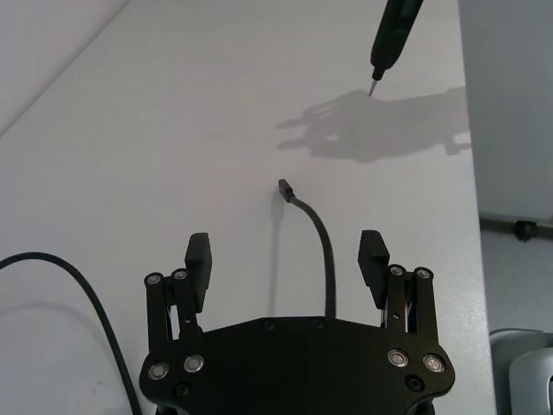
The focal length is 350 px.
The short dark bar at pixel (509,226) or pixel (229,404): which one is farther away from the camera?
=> the short dark bar at pixel (509,226)
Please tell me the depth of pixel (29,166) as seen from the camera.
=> 13.1 inches
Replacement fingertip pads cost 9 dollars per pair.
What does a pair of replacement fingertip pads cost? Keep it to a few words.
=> 9 dollars per pair
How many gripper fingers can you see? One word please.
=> Two
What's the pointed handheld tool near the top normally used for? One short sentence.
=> It looks like a screwdriver, normally used for turning screws.
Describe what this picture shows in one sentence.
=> A black two-finger gripper hovers over a white table with dark cables, a pen-shaped black tool with a thin metal tip and a grey shadow on the surface.
